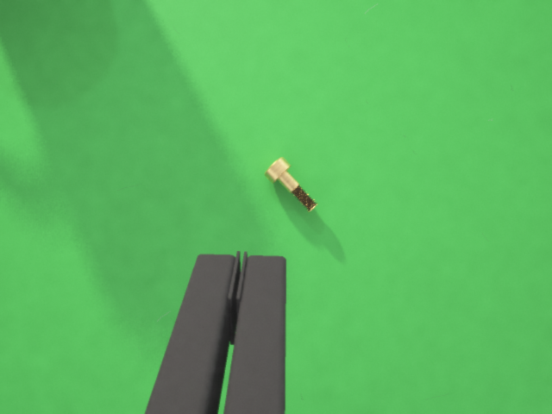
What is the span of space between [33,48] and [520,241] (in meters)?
0.313

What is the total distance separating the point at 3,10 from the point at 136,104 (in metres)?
0.099

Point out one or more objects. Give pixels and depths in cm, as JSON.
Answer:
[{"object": "bolt", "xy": [289, 182], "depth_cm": 23.2}]

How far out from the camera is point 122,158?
0.805ft

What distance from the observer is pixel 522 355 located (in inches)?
9.44

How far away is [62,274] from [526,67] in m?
0.302

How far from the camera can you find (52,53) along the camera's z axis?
247 millimetres

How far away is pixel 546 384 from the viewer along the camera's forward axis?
0.786ft

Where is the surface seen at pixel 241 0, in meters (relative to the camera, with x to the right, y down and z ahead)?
(-0.020, -0.124, 0.244)

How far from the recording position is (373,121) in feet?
0.795

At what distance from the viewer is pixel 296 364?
0.796 feet

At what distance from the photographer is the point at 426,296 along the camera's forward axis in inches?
9.50

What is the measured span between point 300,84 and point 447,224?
0.393ft

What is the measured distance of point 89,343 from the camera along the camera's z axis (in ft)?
0.804

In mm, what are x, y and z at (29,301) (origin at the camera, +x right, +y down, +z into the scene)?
(-148, 57, 246)
